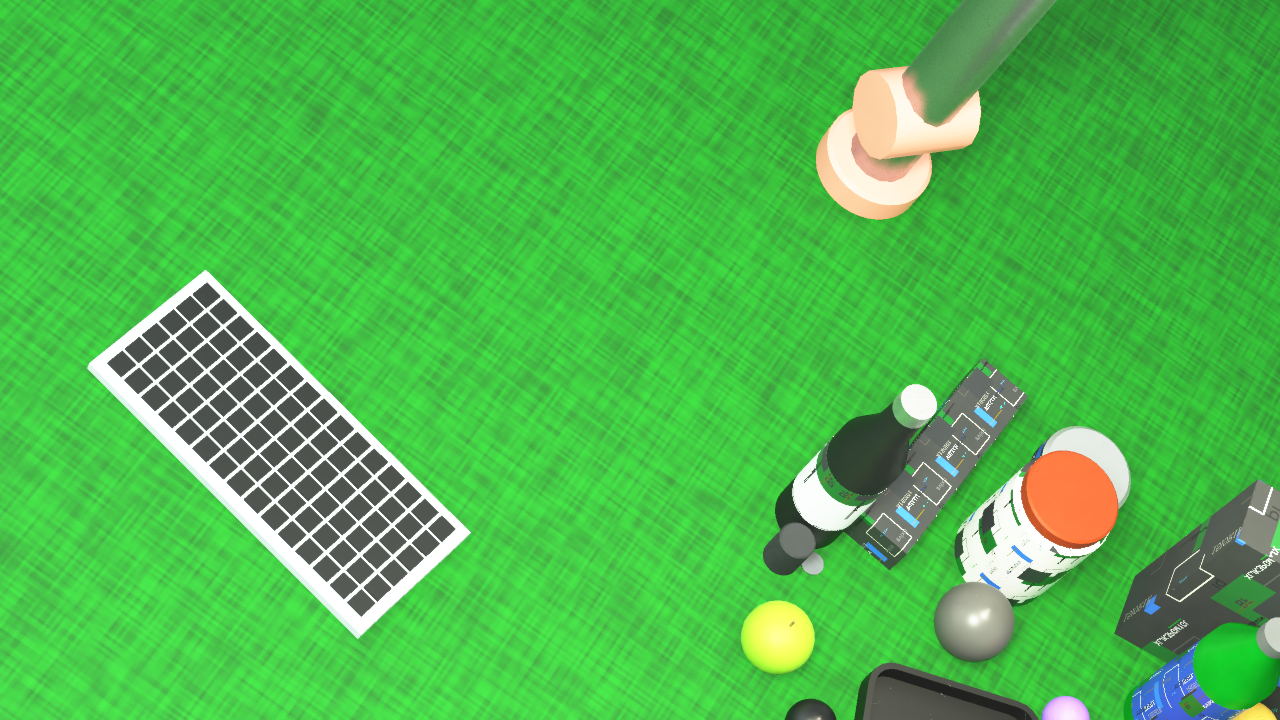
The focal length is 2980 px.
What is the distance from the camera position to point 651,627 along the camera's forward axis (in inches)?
94.52

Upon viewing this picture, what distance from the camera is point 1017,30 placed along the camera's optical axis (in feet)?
7.878

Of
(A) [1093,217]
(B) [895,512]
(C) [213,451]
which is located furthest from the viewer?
(A) [1093,217]

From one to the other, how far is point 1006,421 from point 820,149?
299 millimetres

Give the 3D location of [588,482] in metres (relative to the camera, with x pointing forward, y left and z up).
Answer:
(2.439, 0.042, -0.100)

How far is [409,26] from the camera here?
2.575 m

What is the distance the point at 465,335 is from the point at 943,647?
47.2 centimetres

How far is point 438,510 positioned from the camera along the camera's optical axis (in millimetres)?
2368

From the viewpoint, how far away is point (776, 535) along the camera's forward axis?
244.1cm

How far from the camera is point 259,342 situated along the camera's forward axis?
7.799 feet

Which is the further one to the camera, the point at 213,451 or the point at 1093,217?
the point at 1093,217

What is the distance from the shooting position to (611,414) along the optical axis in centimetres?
247.4

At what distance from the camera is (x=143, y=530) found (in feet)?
7.527

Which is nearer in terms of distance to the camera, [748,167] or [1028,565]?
[1028,565]

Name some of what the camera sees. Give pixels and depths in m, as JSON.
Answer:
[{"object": "bottle", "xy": [854, 467], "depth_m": 2.357}, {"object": "box", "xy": [938, 463], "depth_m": 2.512}]

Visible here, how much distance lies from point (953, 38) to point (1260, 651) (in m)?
0.554

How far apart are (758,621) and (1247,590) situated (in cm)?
39.9

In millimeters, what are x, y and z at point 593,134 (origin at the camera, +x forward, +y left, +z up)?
(2589, 40, 196)
